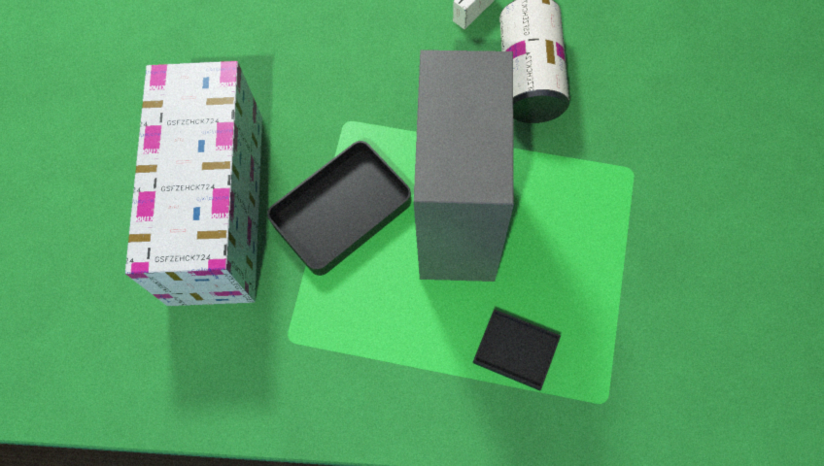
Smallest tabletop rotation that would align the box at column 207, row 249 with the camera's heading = 3°
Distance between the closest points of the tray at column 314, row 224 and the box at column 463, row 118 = 12 millimeters
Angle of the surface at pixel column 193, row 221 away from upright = 90°
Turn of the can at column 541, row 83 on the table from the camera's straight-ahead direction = 4°
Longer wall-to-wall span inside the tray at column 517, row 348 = 65 millimeters
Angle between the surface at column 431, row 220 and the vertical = 0°
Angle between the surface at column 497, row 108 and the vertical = 90°
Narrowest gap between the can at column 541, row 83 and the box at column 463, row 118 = 44 millimeters
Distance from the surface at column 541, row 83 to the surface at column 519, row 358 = 276 millimeters
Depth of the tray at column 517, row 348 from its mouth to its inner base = 8 millimeters
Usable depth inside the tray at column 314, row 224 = 20 millimeters
